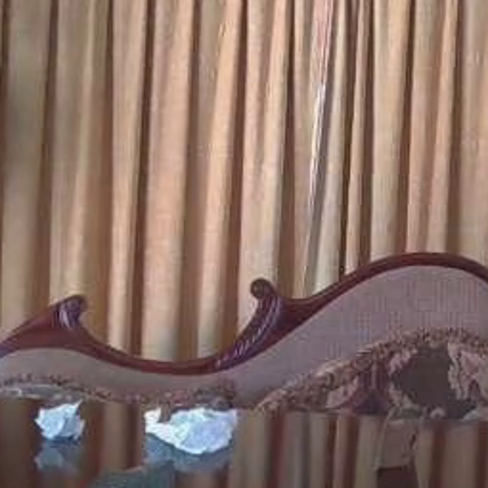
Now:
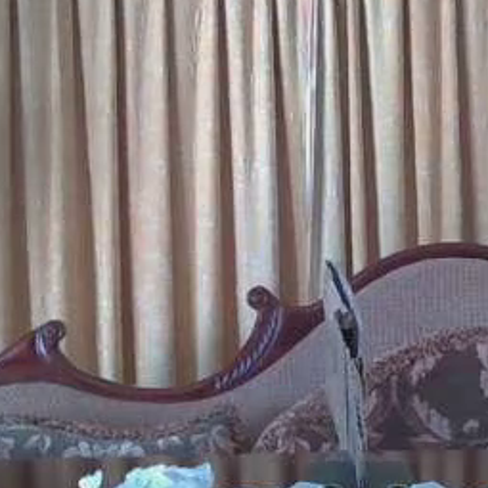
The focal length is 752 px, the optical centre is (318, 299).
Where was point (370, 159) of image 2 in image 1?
[368, 170]
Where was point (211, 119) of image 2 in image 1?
[227, 123]
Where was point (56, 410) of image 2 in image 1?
[76, 374]
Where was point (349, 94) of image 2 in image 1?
[354, 110]
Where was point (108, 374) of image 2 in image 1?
[118, 345]
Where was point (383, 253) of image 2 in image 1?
[373, 256]
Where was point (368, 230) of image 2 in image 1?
[361, 234]
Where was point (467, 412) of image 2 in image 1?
[435, 401]
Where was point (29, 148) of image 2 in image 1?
[60, 135]
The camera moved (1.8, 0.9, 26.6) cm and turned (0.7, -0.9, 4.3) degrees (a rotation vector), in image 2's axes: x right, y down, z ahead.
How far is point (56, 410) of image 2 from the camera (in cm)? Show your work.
Match in image 1: (76, 374)
Lens distortion: small
Corrected for the turn = (76, 374) rotated by (-0.7, 0.9, -4.3) degrees = (95, 400)
Shift in x = 95 - 56 = 39 px
Pixels from centre = 95 - 318 = -223 px
Depth = (focal length * move right - pixels from centre * move ahead) / shift = (752 * 1.8 - (-223) * 26.6) / 39 = (1353.6 - (-5931.8)) / 39 = 7285.4 / 39 = 186.8 cm
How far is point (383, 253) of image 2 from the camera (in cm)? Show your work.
Match in image 1: (373, 256)
Lens distortion: small
Corrected for the turn = (373, 256) rotated by (-0.7, 0.9, -4.3) degrees = (382, 261)
Shift in y = 261 - 253 = 8 px, too small to triangulate
Depth by eye ~ 256.3 cm
